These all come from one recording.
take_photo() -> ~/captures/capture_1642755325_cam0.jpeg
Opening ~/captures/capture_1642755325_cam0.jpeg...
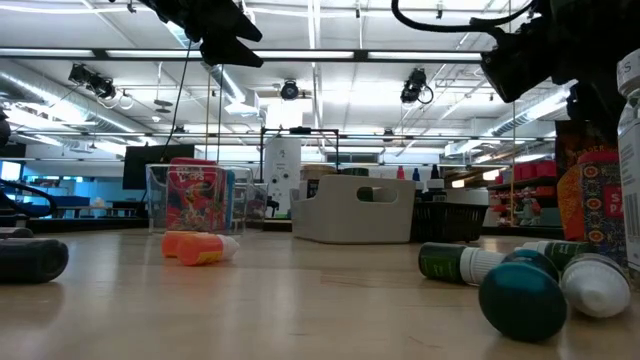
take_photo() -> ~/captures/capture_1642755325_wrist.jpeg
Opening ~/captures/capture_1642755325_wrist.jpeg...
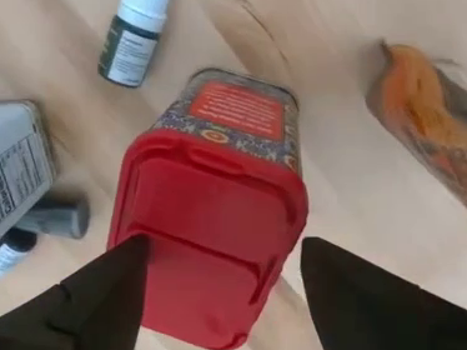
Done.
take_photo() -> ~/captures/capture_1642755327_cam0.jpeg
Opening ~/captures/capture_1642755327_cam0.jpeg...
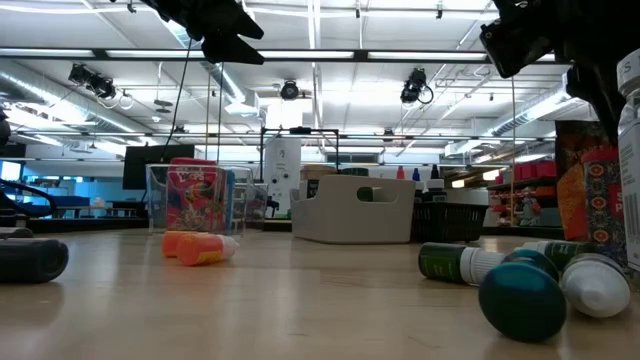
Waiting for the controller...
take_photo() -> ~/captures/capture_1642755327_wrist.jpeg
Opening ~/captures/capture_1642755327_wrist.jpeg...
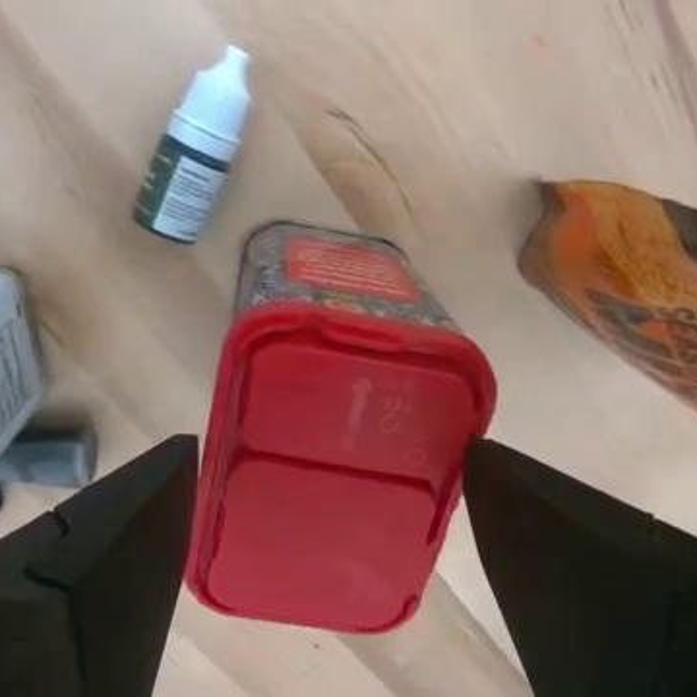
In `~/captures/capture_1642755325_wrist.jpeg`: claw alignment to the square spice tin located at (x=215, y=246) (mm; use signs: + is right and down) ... -5, 0
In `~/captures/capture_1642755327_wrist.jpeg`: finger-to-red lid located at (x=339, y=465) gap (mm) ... 4
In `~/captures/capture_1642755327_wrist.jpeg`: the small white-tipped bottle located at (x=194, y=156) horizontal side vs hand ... left
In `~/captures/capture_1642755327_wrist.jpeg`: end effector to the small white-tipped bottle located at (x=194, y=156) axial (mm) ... 65
